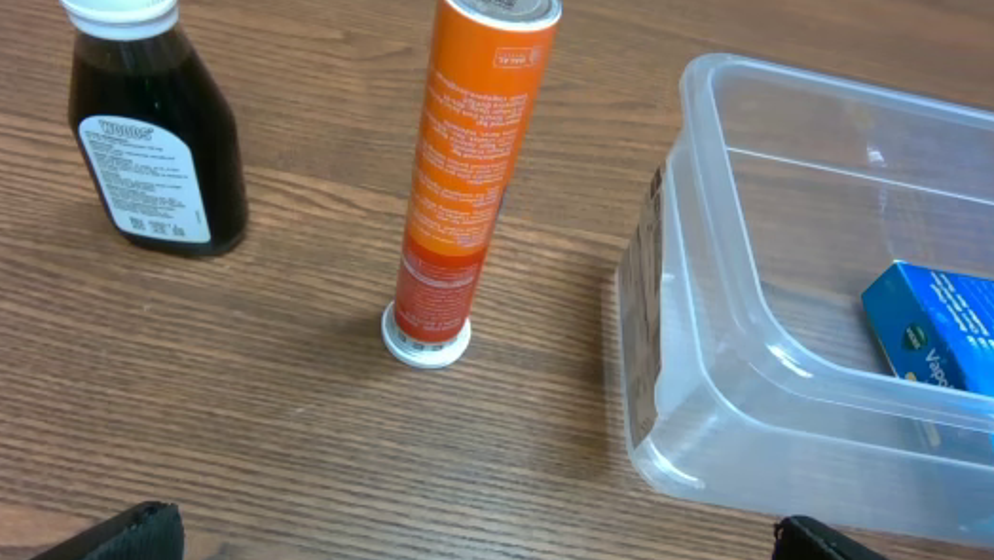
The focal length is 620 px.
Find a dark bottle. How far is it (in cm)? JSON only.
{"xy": [150, 112], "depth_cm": 18.7}
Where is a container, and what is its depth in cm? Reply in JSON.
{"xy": [828, 177], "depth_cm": 23.6}
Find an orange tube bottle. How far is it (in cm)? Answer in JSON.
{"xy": [499, 12], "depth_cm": 12.9}
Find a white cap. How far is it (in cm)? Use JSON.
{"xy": [120, 6], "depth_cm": 16.3}
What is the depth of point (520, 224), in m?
0.289
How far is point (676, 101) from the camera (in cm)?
37.5
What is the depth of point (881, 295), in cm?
27.9
